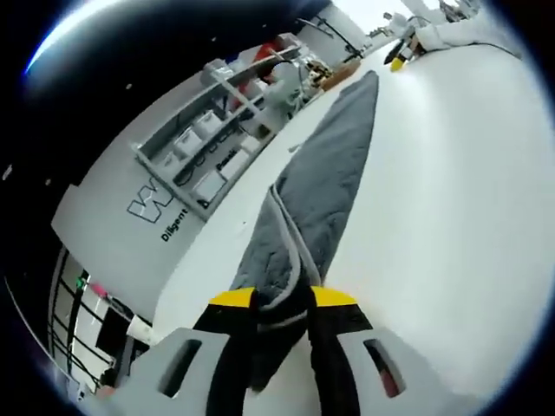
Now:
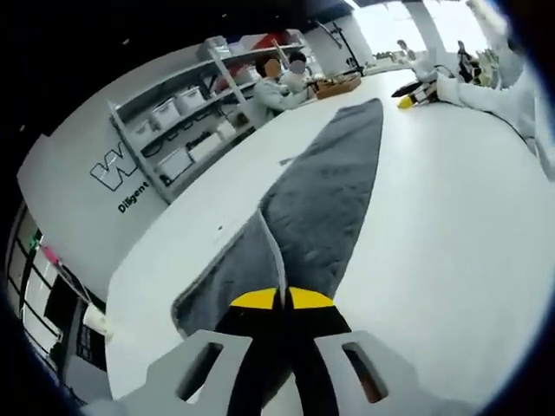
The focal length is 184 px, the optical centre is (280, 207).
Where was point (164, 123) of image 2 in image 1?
[188, 151]
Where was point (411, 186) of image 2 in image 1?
[406, 128]
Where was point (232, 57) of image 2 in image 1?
[236, 75]
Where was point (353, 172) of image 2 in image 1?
[351, 136]
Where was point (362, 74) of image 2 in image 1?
[362, 57]
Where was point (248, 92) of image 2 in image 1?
[262, 103]
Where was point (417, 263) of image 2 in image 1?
[422, 195]
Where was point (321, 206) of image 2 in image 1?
[322, 174]
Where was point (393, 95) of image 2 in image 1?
[385, 62]
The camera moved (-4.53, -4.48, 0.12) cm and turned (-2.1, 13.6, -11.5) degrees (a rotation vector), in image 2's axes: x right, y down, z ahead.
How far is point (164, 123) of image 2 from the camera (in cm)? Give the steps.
Same point in image 1: (188, 151)
Lens distortion: too large to triangulate
Depth by eye ≈ 152.8 cm
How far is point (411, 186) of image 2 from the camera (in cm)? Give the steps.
Same point in image 1: (406, 128)
Lens distortion: too large to triangulate
Depth by eye ≈ 18.8 cm
